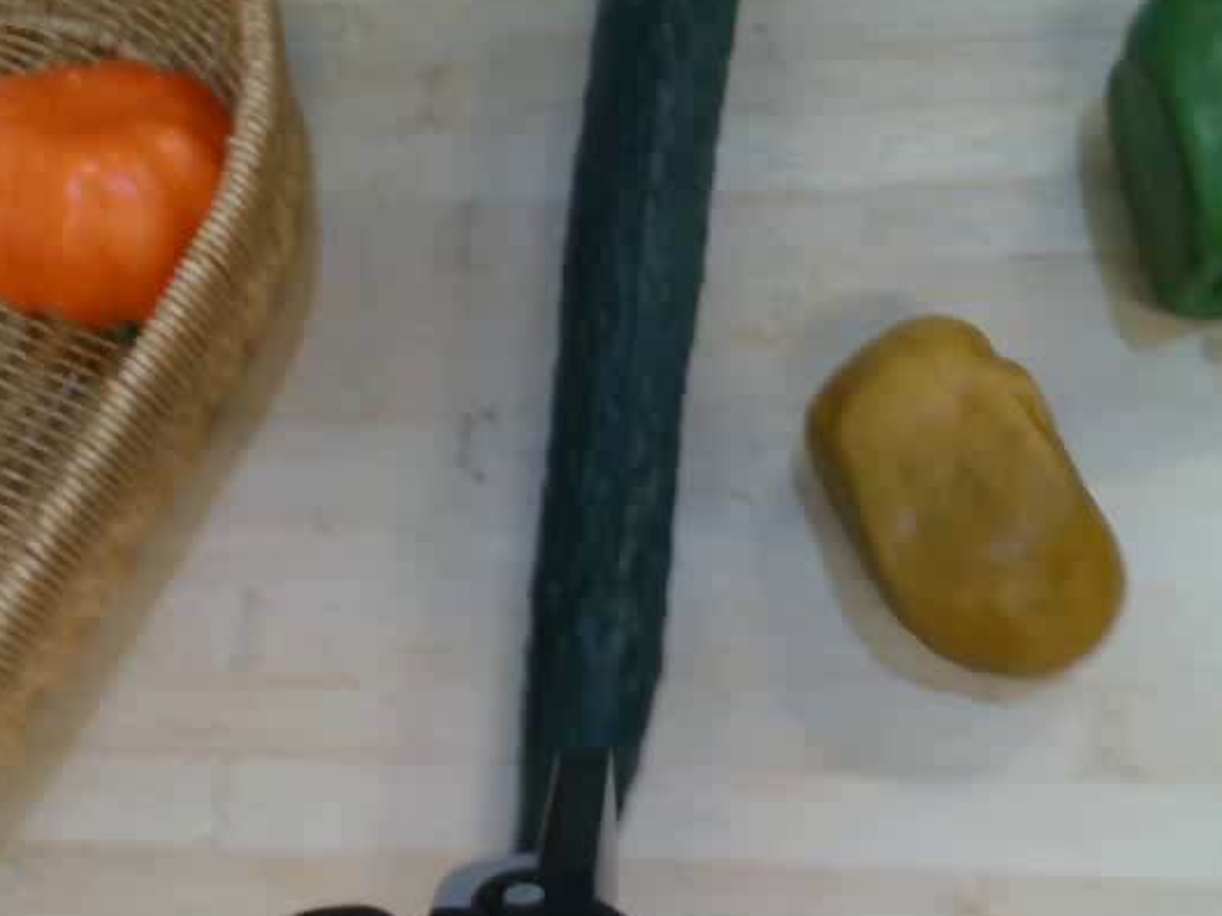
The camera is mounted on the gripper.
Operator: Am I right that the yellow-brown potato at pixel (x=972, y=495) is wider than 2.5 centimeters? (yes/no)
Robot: yes
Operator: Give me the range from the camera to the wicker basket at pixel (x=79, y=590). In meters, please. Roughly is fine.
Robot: approximately 0.36 meters
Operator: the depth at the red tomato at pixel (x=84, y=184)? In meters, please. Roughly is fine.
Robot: approximately 0.36 meters
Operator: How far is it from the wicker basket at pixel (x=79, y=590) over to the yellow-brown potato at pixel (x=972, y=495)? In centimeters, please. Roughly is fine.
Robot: approximately 23 centimeters
